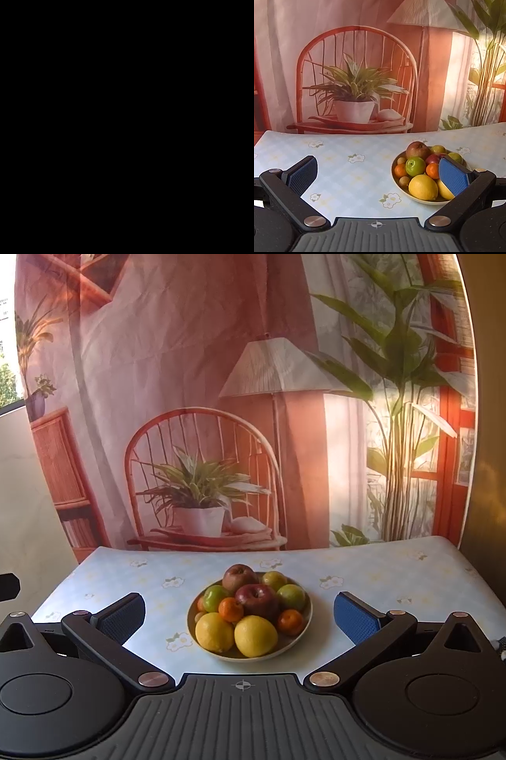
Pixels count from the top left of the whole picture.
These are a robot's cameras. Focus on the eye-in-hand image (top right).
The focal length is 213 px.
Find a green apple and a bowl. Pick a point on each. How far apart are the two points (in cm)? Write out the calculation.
Green apple: at (416, 166), depth ≈ 43.1 cm
Bowl: at (399, 182), depth ≈ 43.7 cm
Gap across the image ≈ 5.0 cm
Depth gap = 43.7 - 43.1 = 0.6 cm
Straight-line distance = sqrt(gap across the image^2 + depth gap^2) = sqrt(5.0^2 + 0.6^2) = 5.0 cm
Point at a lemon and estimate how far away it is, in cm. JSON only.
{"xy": [423, 187], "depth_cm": 39.1}
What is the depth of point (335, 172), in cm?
49.3
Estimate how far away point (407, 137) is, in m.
0.647
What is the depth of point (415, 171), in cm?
42.9
